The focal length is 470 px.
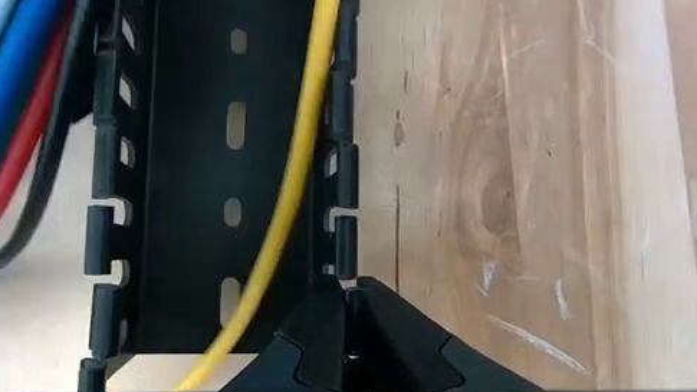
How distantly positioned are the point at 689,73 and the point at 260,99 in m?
0.118

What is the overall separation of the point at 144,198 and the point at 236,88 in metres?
0.041

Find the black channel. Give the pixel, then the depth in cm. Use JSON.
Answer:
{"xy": [207, 167], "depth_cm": 13.1}

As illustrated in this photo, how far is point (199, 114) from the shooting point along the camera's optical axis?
13.3 cm

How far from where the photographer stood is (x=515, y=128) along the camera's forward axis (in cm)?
13.7

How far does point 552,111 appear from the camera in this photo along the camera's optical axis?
137 mm

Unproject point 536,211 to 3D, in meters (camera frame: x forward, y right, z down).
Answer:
(0.134, 0.052, 0.005)

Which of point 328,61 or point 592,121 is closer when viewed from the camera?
point 328,61

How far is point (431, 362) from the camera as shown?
0.212 ft

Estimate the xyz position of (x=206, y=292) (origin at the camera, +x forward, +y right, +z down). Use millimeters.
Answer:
(126, -40, 27)

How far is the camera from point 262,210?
13.1 centimetres

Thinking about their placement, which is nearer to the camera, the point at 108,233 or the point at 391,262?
the point at 108,233

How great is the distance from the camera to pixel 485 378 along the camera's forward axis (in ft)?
0.199

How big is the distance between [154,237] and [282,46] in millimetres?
66

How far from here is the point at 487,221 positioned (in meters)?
0.135

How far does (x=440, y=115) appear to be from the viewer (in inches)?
5.48

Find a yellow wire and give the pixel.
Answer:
(293, 167)

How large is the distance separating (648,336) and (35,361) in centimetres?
18.3
